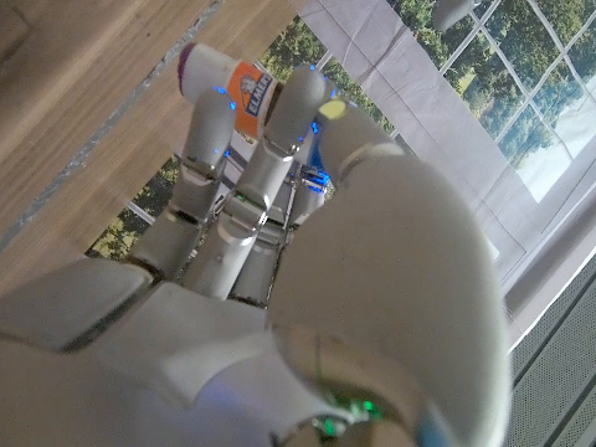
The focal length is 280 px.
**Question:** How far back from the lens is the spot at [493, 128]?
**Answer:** 61.9 cm

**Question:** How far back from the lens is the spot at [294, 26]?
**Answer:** 51.6 cm

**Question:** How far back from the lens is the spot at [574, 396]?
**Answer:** 97.7 cm

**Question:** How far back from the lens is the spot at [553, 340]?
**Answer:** 111.0 cm

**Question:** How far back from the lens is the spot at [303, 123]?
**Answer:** 11.5 cm

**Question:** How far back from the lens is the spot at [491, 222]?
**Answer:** 64.4 cm

